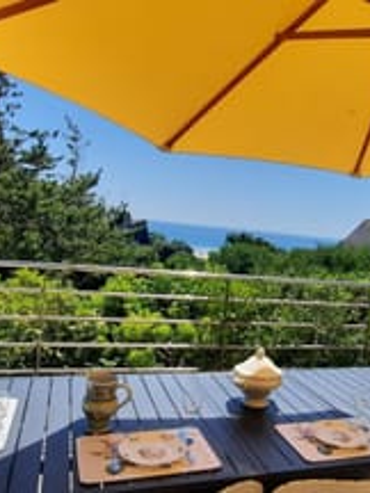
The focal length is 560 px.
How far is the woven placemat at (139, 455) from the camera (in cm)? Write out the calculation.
Endpoints: (76, 463), (214, 449)
Real span ≈ 35.8 cm
Span in pixels = √((214 − 76)² + (463 − 449)²) = 139 px
Depth = focal length × real span ÷ span in pixels = 560 × 35.8 ÷ 139 = 144.2 cm
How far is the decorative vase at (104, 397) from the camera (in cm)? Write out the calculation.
Endpoints: (107, 368), (107, 432)
Real span ≈ 18.3 cm
Span in pixels = 432 − 368 = 64 px
Depth = focal length × real span ÷ span in pixels = 560 × 18.3 ÷ 64 = 160.1 cm
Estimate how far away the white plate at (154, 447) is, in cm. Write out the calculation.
Endpoints: (116, 450), (185, 448)
Real span ≈ 18.6 cm
Span in pixels = √((185 − 116)² + (450 − 448)²) = 69 px
Depth = focal length × real span ÷ span in pixels = 560 × 18.6 ÷ 69 = 151.0 cm
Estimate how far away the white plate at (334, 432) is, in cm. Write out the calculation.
Endpoints: (310, 434), (365, 434)
Real span ≈ 16.6 cm
Span in pixels = 365 − 310 = 55 px
Depth = focal length × real span ÷ span in pixels = 560 × 16.6 ÷ 55 = 169.0 cm
